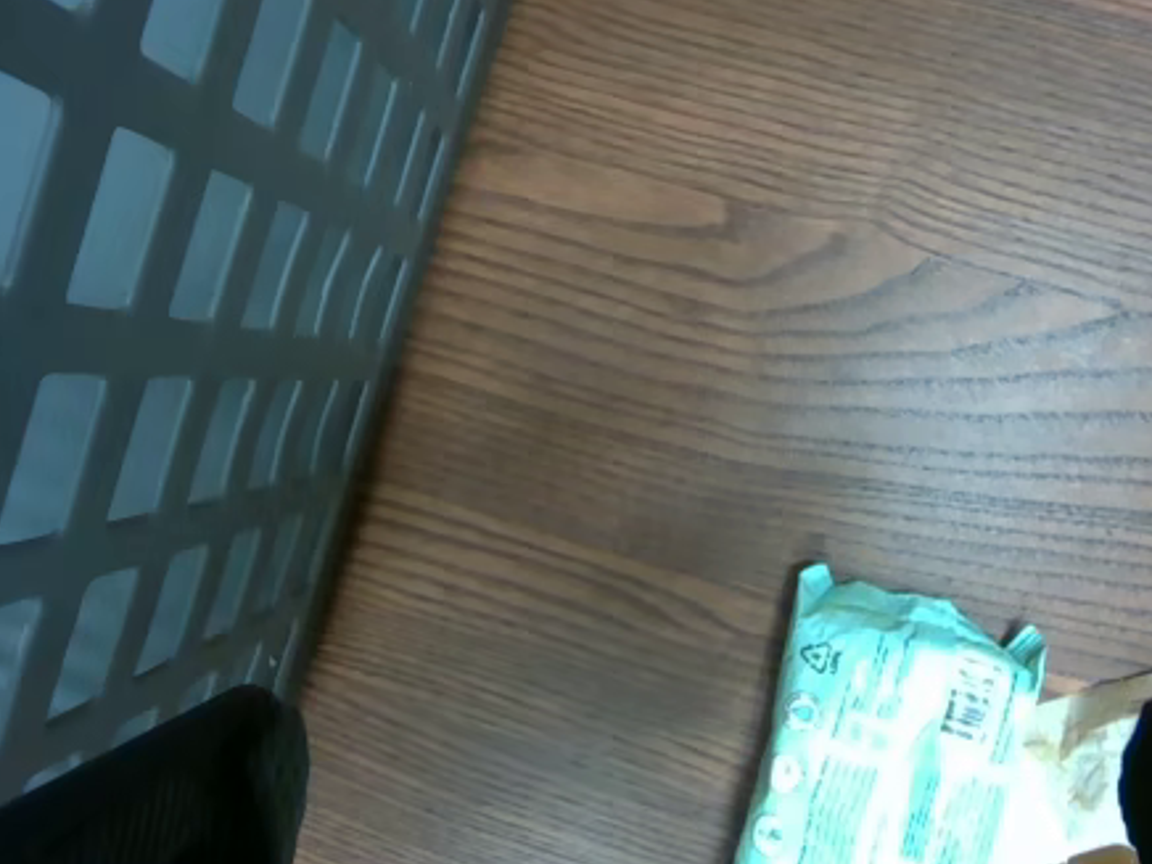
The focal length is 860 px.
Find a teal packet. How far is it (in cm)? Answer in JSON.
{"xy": [904, 698], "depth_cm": 25.7}
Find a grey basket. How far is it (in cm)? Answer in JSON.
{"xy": [159, 130], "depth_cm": 13.0}
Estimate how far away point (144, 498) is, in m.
0.156
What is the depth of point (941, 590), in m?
0.279
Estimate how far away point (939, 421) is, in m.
0.278
